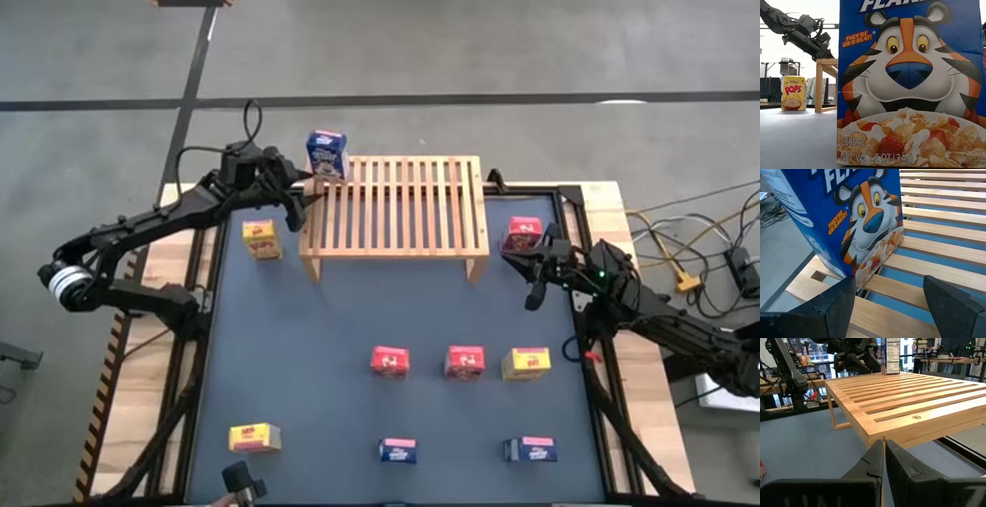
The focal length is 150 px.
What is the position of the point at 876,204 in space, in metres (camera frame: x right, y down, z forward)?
(0.002, -0.034, 0.103)

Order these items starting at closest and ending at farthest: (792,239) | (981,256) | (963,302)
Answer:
(963,302)
(981,256)
(792,239)

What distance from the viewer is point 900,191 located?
4.64 inches

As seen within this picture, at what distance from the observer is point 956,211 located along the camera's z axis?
0.622 feet

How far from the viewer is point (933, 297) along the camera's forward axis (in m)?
0.09

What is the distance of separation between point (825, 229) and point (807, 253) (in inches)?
71.80

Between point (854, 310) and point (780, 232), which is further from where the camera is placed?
point (780, 232)

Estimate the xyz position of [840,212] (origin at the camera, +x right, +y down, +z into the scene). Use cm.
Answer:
(-1.8, -2.2, 8.3)

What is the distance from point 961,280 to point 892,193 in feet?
0.28

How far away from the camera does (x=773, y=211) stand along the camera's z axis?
100.83 inches

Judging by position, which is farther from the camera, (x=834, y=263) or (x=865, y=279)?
(x=865, y=279)

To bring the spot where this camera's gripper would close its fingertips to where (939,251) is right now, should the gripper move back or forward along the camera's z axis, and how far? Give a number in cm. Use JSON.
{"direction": "forward", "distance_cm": 2.9}

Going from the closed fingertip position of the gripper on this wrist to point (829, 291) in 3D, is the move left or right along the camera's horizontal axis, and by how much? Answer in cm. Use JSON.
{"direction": "left", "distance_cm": 3.5}

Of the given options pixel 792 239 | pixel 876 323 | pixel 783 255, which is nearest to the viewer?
pixel 876 323

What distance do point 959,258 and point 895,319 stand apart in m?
0.08

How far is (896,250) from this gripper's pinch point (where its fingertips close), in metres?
0.05

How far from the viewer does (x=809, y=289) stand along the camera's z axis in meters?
0.14

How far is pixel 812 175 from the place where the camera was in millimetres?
65

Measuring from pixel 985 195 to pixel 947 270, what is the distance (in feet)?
0.43

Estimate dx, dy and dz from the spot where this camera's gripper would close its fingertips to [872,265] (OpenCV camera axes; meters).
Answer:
(-0.013, -0.010, 0.017)

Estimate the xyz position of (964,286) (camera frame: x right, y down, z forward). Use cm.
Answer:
(6.9, 2.5, 11.2)

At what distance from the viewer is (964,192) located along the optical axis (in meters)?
0.20

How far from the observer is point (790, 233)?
2078 millimetres

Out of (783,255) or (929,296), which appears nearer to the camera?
(929,296)

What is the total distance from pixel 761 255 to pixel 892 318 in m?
2.24

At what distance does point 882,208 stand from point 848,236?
0.03m

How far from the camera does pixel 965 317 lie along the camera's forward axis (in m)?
0.06
